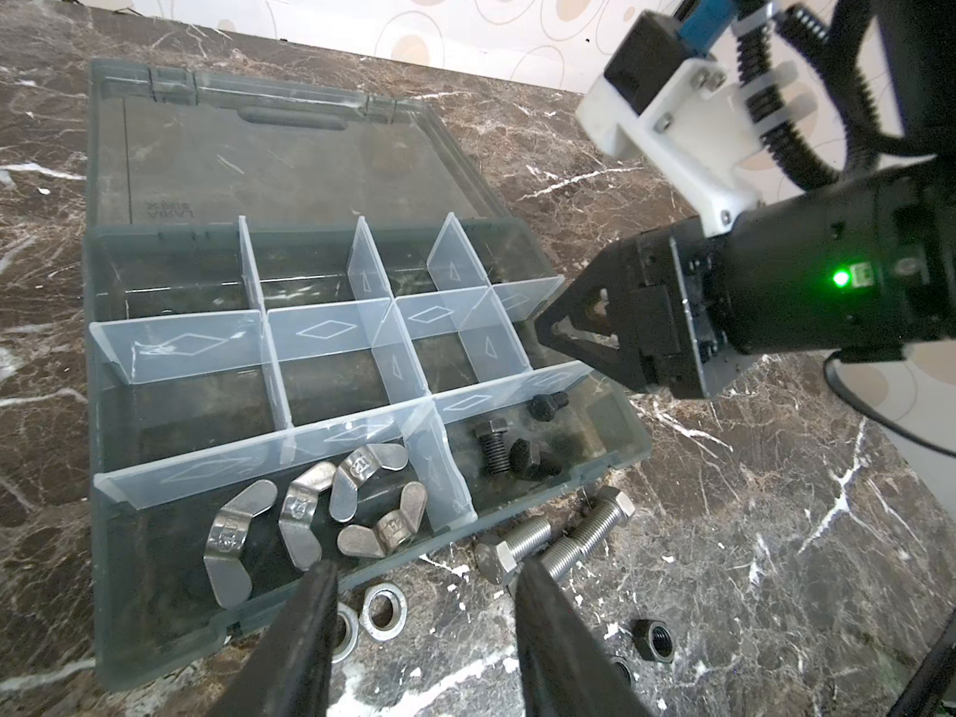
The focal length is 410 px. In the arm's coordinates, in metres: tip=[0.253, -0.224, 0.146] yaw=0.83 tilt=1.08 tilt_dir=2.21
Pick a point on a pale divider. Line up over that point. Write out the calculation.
Pale divider: pixel (435, 472)
Spot straight below the gripper: (328, 619)
Error right in the image ≈ 0.046 m
Error up in the image ≈ 0.064 m
Image right, in the arm's axes = (cos(yaw), sin(yaw)) = (cos(0.83), sin(0.83)) = (0.675, 0.738)
Image up, in the arm's axes = (-sin(yaw), cos(yaw)) = (-0.738, 0.675)
Move = error right * image right + error up * image up = 0.046 * (0.675, 0.738) + 0.064 * (-0.738, 0.675) = (-0.016, 0.077) m
Goal = tip + move = (0.253, -0.224) + (-0.016, 0.077) = (0.237, -0.147) m
Distance to move = sqrt((-0.016)^2 + 0.077^2) = 0.079 m
Lined up already (within 0.02 m)? 0.079 >= 0.02, so no
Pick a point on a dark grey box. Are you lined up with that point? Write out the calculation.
Dark grey box: pixel (104, 559)
Spot straight below the gripper: (328, 619)
Error right in the image ≈ -0.091 m
Error up in the image ≈ 0.015 m
Image right, in the arm's axes = (cos(yaw), sin(yaw)) = (cos(0.83), sin(0.83)) = (0.675, 0.738)
Image up, in the arm's axes = (-sin(yaw), cos(yaw)) = (-0.738, 0.675)
Move = error right * image right + error up * image up = -0.091 * (0.675, 0.738) + 0.015 * (-0.738, 0.675) = (-0.072, -0.057) m
Goal = tip + move = (0.253, -0.224) + (-0.072, -0.057) = (0.181, -0.281) m
Distance to move = sqrt((-0.072)^2 + (-0.057)^2) = 0.092 m
Lined up (within 0.02 m)? 0.092 >= 0.02, so no
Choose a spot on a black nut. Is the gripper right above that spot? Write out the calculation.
Black nut: pixel (653, 640)
Spot straight below the gripper: (328, 619)
Error right in the image ≈ 0.203 m
Error up in the image ≈ -0.010 m
Image right, in the arm's axes = (cos(yaw), sin(yaw)) = (cos(0.83), sin(0.83)) = (0.675, 0.738)
Image up, in the arm's axes = (-sin(yaw), cos(yaw)) = (-0.738, 0.675)
Move = error right * image right + error up * image up = 0.203 * (0.675, 0.738) + (-0.010) * (-0.738, 0.675) = (0.144, 0.143) m
Goal = tip + move = (0.253, -0.224) + (0.144, 0.143) = (0.397, -0.081) m
Distance to move = sqrt(0.144^2 + 0.143^2) = 0.203 m
Lined up (within 0.02 m)? 0.203 >= 0.02, so no
